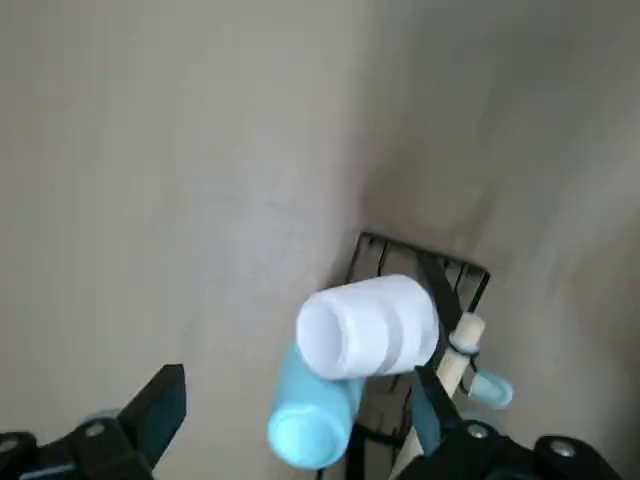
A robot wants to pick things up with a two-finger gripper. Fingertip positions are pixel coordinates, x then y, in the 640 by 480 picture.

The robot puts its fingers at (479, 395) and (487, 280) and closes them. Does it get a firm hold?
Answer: No

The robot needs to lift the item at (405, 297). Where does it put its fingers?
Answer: [[352, 384], [380, 271]]

